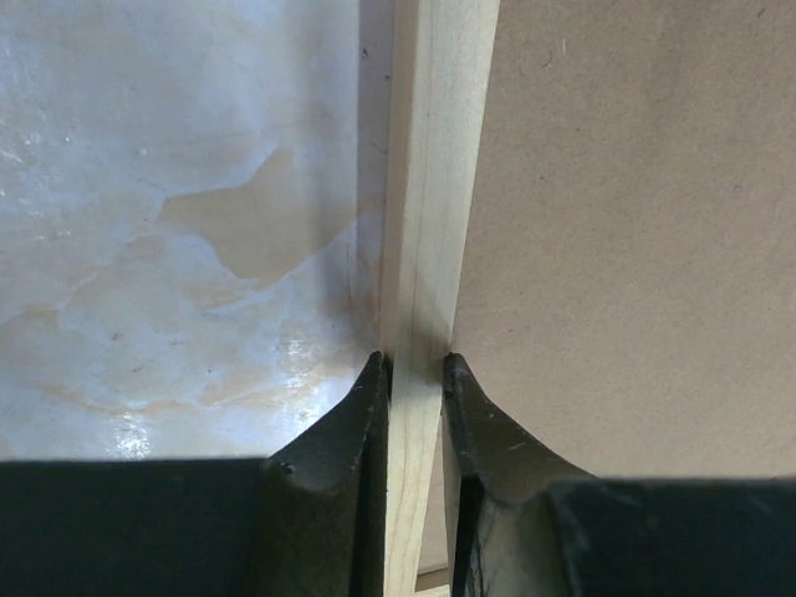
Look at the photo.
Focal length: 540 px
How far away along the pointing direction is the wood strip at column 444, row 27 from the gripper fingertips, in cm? about 2.3 cm
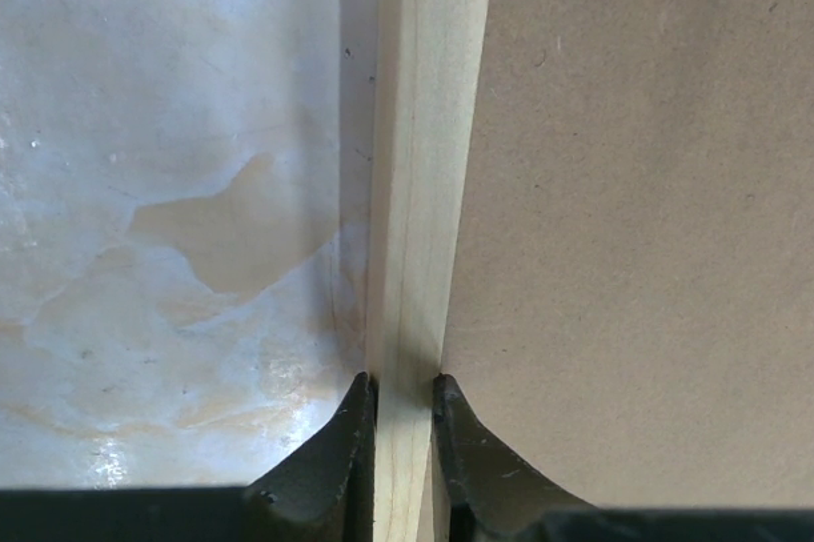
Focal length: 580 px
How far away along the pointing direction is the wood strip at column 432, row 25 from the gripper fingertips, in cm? about 2.4 cm
